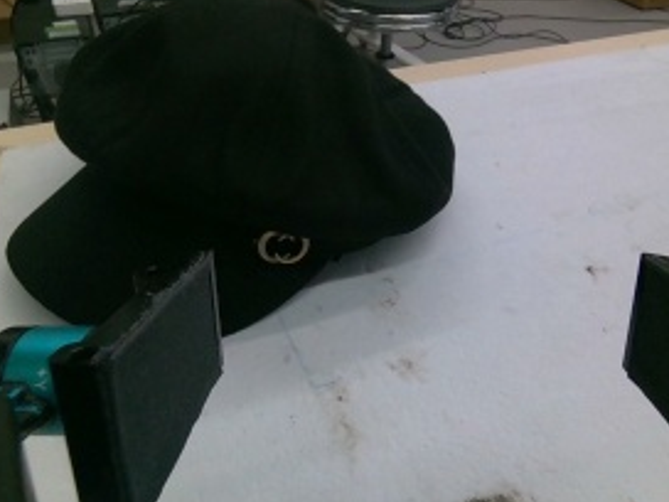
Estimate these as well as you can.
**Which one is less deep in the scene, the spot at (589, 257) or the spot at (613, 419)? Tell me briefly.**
Closer: the spot at (613, 419)

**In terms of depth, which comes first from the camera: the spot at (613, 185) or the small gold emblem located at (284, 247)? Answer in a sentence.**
The closer one is the small gold emblem located at (284, 247).

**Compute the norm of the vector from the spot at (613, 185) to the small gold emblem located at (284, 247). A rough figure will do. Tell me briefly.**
Roughly 24 cm in a straight line.

